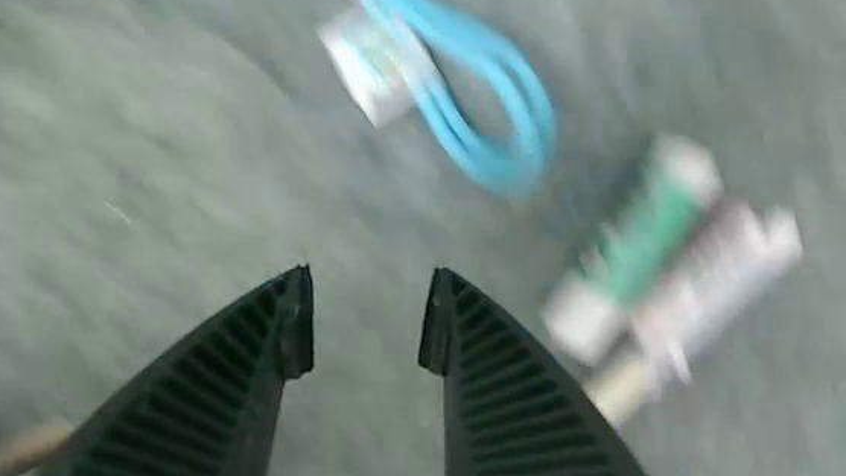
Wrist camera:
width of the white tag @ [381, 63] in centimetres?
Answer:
3.8
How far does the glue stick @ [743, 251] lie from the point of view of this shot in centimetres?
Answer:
25.9
